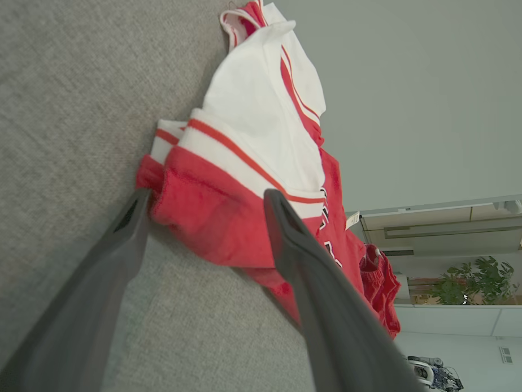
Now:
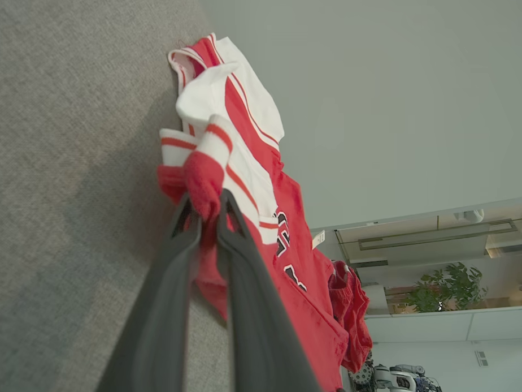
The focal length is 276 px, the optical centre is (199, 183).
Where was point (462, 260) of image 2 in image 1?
[493, 254]
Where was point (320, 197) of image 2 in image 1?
[351, 180]
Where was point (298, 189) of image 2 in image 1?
[336, 166]
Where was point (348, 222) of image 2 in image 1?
[379, 207]
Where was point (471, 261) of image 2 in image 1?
[503, 255]
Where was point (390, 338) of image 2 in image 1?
[410, 328]
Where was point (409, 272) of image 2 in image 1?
[435, 264]
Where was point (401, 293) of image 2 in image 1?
[425, 284]
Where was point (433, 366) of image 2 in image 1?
[454, 359]
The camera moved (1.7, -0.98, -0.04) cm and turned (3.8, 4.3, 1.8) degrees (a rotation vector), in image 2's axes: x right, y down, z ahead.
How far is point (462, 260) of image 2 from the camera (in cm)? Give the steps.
In image 1: (493, 254)
Lens distortion: too large to triangulate
Estimated depth ≈ 361.4 cm
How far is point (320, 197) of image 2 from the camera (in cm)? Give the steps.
In image 1: (351, 180)
Lens distortion: small
With the camera's turn undone = (351, 180) rotated by (-3.8, -4.3, -1.8) degrees = (325, 194)
Disparity in x = 325 - 320 = 5 px, too small to triangulate
Estimated depth ≈ 89.3 cm
